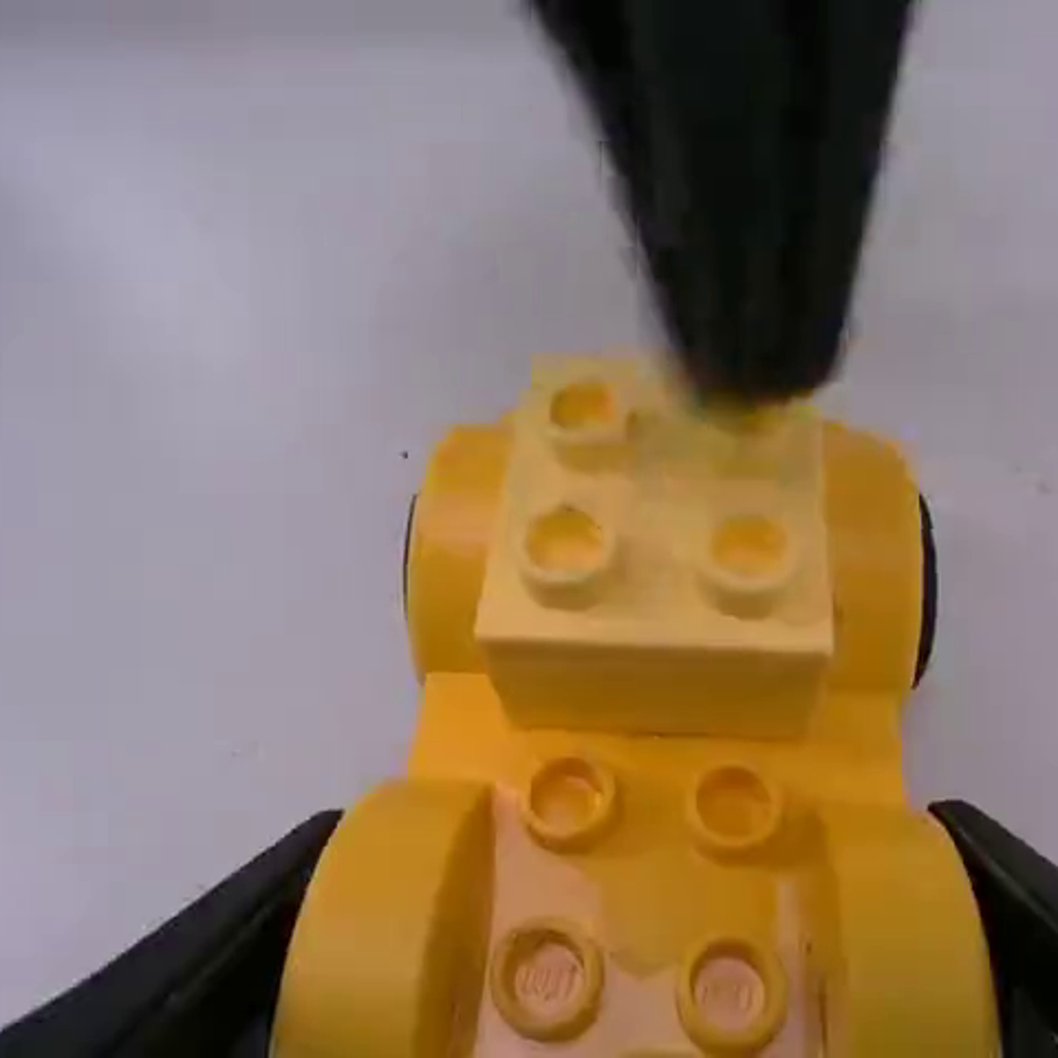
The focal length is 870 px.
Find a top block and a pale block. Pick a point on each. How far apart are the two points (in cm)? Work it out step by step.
Top block: pixel (657, 607), depth ≈ 7.9 cm
Pale block: pixel (657, 653), depth ≈ 7.8 cm
Offset across the image ≈ 0.4 cm
Depth offset = 7.9 - 7.8 = 0.1 cm
Straight-line distance = √(offset across the image² + depth offset²) = √(0.4² + 0.1²) = 0.4 cm
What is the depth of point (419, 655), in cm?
9.7
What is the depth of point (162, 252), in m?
0.18
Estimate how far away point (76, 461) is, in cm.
14.4
